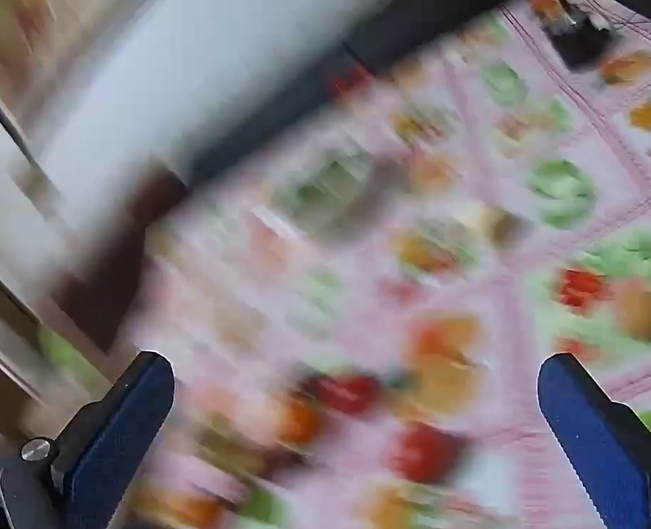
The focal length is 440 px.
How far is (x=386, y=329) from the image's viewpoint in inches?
15.60

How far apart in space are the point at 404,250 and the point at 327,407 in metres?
0.20

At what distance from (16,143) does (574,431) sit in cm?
307.0

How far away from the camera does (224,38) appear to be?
1.74 m

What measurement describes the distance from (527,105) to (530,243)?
264mm

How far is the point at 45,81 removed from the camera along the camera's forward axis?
1962 millimetres

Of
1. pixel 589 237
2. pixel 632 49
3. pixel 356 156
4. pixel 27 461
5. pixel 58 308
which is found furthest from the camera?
pixel 58 308

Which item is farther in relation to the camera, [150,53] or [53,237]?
[53,237]

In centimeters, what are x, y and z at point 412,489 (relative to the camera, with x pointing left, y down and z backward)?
(-5.2, 14.2, -24.6)

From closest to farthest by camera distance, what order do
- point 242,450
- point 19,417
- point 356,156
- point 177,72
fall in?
point 242,450 < point 356,156 < point 177,72 < point 19,417

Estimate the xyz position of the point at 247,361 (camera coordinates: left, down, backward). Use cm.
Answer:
(9.5, 11.8, -51.8)

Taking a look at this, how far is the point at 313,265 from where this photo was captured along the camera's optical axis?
60.1 cm

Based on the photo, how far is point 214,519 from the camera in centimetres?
33.1

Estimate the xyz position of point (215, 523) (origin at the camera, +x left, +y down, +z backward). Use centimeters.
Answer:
(9.8, 22.5, -32.5)

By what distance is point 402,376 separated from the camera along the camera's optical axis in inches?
13.23

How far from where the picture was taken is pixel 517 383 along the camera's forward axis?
0.840ft

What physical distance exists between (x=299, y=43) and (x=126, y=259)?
1163mm

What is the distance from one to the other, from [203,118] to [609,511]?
7.082 feet

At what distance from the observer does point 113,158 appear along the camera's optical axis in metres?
2.19

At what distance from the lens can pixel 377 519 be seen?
24.3 cm

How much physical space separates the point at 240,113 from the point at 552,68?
165.2 centimetres

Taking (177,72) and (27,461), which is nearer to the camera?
(27,461)

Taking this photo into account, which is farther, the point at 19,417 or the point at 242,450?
the point at 19,417
